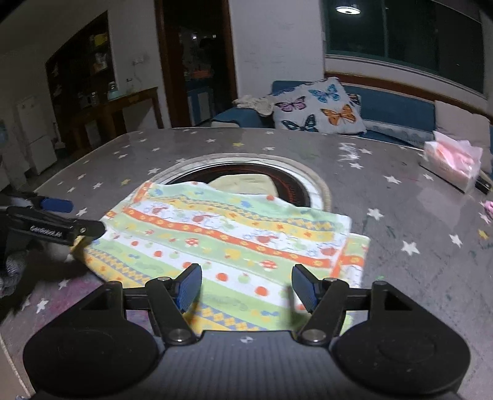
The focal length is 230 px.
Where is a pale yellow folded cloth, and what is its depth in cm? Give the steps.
Pixel: (243, 183)
Edges: (211, 181), (275, 185)
Span in the image = √((275 − 211)² + (185 − 181)²) = 64 px
Actual span ≈ 9.5 cm
Distance = focal length × actual span / span in the image = 230 × 9.5 / 64 = 34.1 cm
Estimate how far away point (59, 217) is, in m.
0.182
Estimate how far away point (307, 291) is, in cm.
10.1
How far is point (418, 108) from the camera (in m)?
1.249
